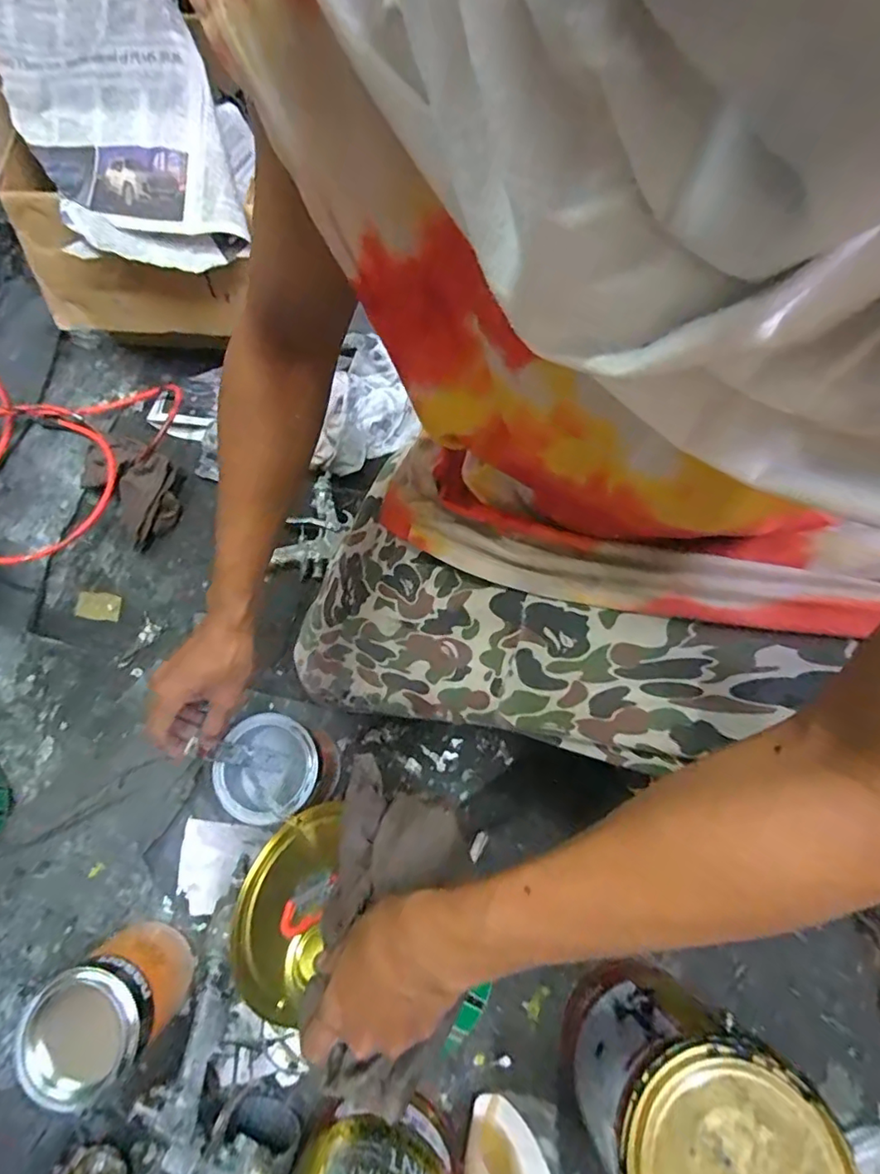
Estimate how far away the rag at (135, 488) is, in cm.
78.1
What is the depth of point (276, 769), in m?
0.57
